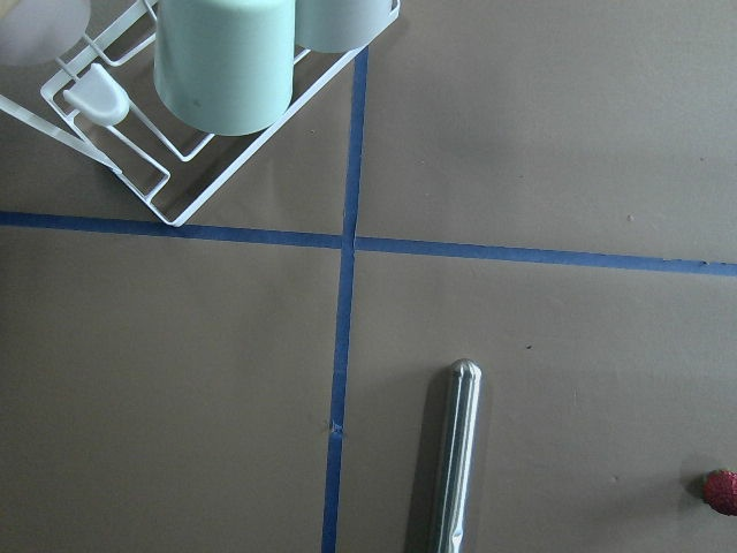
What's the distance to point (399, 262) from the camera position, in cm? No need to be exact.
Approximately 38 centimeters
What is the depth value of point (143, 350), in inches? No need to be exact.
Approximately 15 inches
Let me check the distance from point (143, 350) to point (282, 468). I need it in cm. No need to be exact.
Approximately 13 centimeters
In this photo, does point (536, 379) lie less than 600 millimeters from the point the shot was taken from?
Yes
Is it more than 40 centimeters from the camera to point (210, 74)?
No
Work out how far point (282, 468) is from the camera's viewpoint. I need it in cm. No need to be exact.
Approximately 38 centimeters
